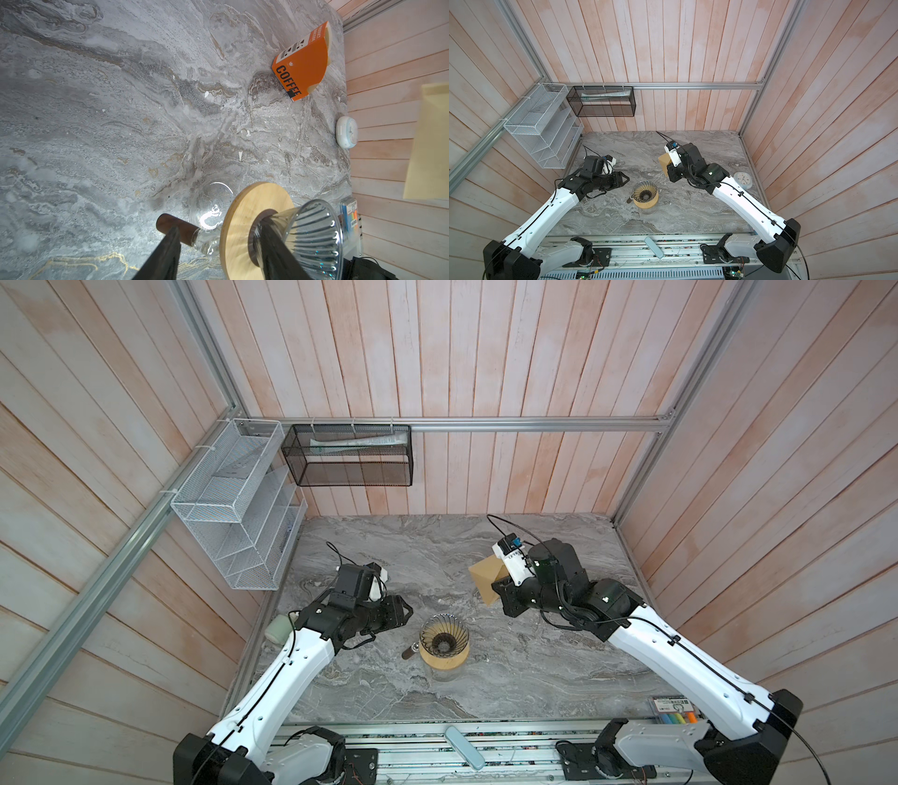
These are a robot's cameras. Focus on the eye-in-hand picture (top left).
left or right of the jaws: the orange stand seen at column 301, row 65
right
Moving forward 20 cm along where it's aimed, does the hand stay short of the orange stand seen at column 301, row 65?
yes
